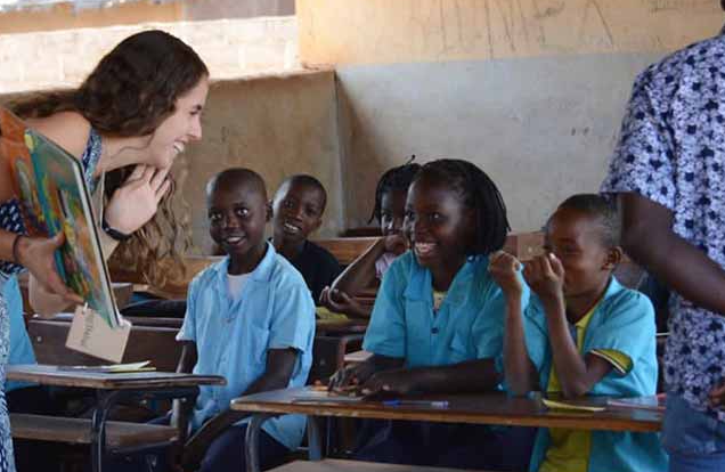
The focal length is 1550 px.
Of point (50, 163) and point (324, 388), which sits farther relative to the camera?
point (324, 388)

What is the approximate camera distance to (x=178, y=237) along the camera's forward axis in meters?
3.25

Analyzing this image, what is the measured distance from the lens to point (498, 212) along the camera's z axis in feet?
13.9

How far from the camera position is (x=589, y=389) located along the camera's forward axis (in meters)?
3.68

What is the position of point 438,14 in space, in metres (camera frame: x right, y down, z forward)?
(0.42, -1.24, 8.65)

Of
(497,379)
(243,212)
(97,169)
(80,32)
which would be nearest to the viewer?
(97,169)

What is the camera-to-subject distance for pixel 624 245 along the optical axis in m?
2.40

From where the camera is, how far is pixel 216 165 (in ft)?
28.2

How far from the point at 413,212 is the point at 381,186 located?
2.12 meters

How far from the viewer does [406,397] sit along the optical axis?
12.4 ft

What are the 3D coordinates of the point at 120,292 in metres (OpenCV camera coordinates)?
(-0.98, 0.23, 6.26)

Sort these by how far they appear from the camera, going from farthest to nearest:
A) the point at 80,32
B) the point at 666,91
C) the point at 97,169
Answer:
the point at 80,32
the point at 97,169
the point at 666,91

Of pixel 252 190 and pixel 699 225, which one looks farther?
pixel 252 190

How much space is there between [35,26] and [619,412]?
45.9 ft

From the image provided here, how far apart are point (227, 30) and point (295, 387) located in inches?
295

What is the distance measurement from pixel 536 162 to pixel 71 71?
4.56 m

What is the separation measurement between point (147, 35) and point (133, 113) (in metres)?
0.16

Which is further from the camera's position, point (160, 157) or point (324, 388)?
point (324, 388)

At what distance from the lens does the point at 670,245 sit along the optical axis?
7.53 feet

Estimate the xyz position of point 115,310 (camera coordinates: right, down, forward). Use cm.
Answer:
(-39, 12, 246)

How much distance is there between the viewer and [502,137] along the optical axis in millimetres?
8456

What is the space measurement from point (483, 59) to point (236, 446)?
175 inches

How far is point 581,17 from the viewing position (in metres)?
8.21
